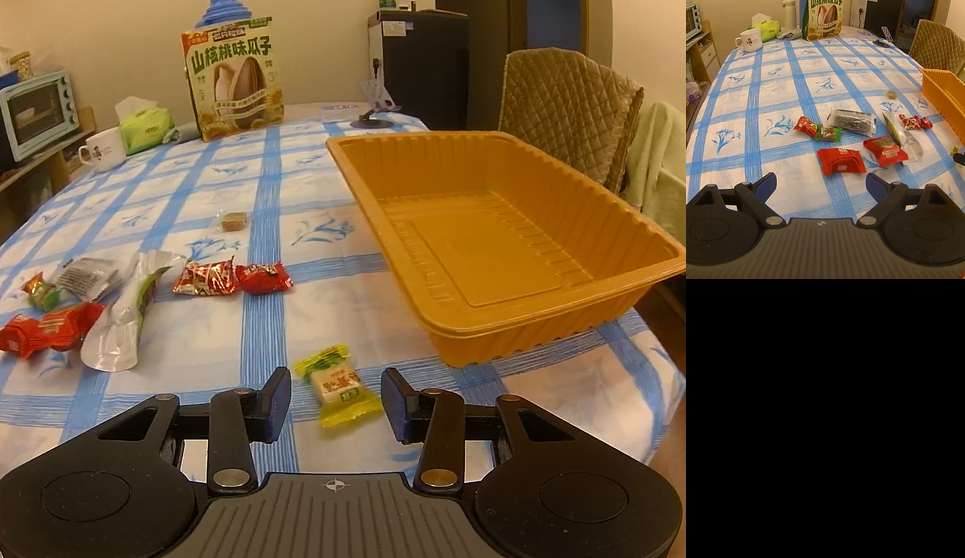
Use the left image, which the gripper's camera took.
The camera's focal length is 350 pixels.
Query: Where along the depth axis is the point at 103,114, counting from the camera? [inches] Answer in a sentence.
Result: From the lens, the point at 103,114 is about 46.6 inches away.
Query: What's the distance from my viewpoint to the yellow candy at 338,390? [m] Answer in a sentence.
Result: Seen from the camera, the yellow candy at 338,390 lies at a depth of 0.170 metres.
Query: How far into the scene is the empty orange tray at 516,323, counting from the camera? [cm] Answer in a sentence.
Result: The empty orange tray at 516,323 is at a depth of 13.1 centimetres.
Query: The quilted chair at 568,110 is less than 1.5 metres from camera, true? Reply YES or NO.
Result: YES
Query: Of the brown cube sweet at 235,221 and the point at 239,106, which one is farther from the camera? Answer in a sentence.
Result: Checking the point at 239,106 against the brown cube sweet at 235,221, the farther from the camera turns out to be the point at 239,106.
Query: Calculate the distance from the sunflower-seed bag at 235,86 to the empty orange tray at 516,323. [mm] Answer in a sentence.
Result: The real-world distance between the sunflower-seed bag at 235,86 and the empty orange tray at 516,323 is approximately 714 millimetres.
